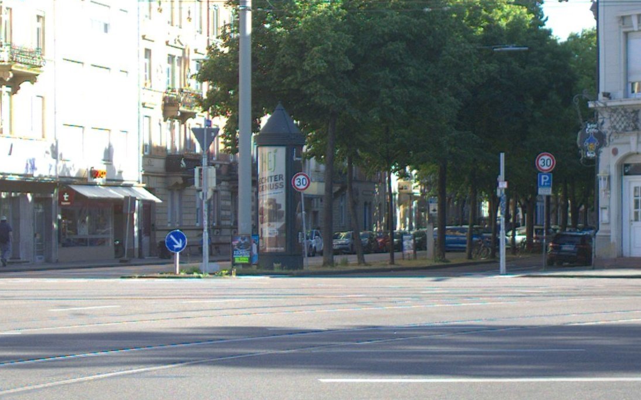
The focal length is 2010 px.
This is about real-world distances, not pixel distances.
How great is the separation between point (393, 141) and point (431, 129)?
5.16 feet

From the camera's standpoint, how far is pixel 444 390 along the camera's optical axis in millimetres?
16352

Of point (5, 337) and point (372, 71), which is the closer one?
point (5, 337)

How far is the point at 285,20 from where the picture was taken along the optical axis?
2793 inches

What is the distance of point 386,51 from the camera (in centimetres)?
6928

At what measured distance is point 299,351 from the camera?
20042 millimetres

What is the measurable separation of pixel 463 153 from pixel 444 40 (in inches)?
409

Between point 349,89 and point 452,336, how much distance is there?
46.2 metres

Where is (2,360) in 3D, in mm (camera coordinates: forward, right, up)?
(18676, -2979, -1491)

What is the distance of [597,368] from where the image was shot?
733 inches

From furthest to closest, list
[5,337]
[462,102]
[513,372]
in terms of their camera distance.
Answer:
[462,102] → [5,337] → [513,372]

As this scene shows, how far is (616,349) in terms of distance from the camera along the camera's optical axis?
20.7 m

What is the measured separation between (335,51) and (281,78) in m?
3.21

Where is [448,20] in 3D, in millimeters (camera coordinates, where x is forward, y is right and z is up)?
(69579, 4398, 6140)

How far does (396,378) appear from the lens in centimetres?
1735

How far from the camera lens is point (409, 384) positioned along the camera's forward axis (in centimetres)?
1688

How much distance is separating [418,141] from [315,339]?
58.2m

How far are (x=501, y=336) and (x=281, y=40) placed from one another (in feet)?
153

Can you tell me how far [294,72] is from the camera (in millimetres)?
68289

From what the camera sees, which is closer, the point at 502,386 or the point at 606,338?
the point at 502,386

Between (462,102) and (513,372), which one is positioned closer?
(513,372)

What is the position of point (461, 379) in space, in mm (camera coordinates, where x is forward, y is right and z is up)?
(17350, 1213, -1538)

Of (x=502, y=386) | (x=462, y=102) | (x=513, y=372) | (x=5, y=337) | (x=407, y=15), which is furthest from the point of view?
(x=462, y=102)
